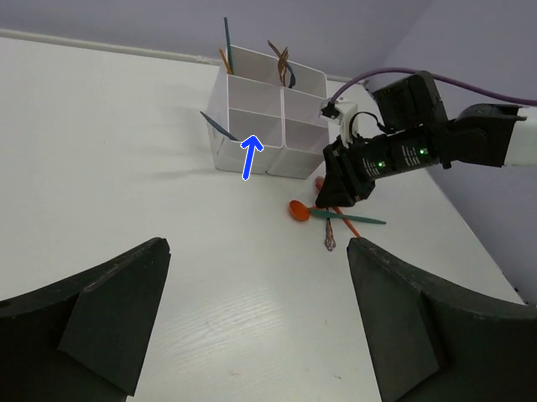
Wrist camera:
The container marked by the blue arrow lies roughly 0.40 m from the fingertips.
